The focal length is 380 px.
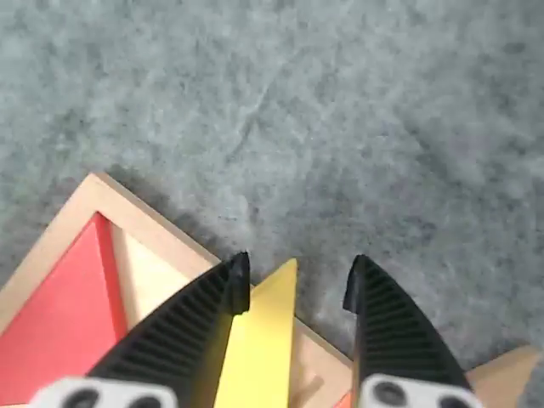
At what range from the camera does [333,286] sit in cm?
14.6

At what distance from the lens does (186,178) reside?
140 mm

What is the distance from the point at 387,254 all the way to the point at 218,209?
6.5 cm

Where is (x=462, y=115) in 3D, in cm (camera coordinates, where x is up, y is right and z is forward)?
(2.9, 6.8, 13.6)

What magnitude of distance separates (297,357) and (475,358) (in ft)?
0.233

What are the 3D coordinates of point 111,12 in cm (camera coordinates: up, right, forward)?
(6.3, -5.2, 13.1)

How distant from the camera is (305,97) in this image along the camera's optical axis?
135mm

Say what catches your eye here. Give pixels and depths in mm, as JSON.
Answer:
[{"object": "yellow triangle", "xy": [259, 348], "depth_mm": 140}]

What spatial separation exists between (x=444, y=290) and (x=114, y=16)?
15.3 centimetres

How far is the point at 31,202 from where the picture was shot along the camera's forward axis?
141 millimetres

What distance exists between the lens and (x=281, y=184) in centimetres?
14.0

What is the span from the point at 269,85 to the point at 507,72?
0.269ft

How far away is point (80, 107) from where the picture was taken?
136mm

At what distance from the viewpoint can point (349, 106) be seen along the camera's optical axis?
0.444 ft

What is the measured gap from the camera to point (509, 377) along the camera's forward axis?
0.143 metres
